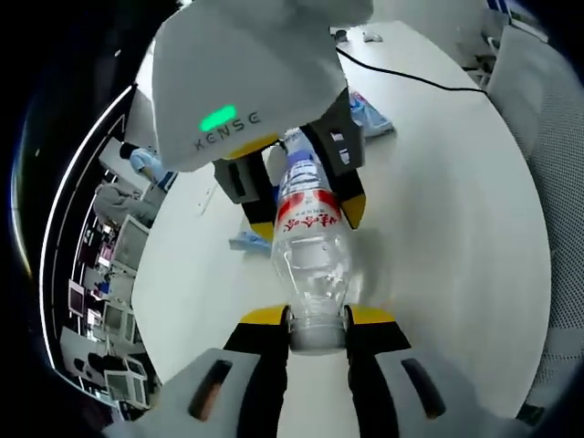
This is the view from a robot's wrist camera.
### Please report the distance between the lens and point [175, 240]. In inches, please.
The depth is 17 inches.

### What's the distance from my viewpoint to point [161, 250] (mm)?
Looks like 473 millimetres.

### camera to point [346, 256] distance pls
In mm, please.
It's roughly 117 millimetres from the lens.

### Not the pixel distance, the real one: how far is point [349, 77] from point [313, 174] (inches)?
~16 inches

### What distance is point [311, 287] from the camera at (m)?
0.11 metres from the camera.

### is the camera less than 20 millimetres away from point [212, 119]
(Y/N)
N

